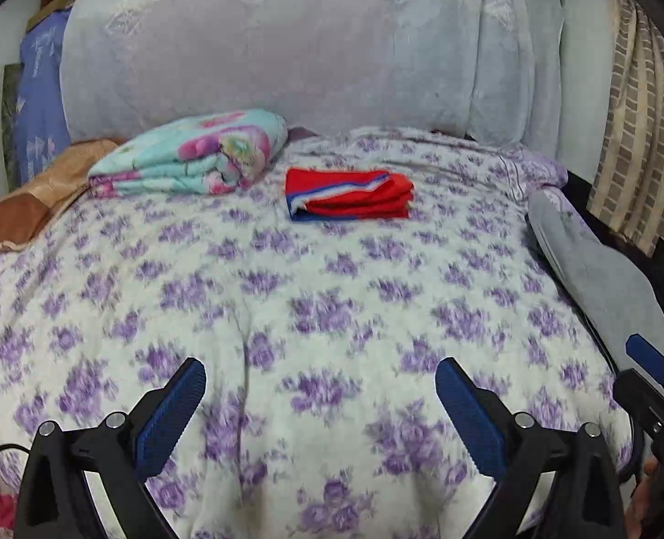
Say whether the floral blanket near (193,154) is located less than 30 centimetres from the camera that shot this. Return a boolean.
False
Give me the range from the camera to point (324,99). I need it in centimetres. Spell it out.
Seventy-seven centimetres
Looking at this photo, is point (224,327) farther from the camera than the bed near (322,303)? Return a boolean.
False
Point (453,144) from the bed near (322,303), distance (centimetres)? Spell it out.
Seventy-six centimetres
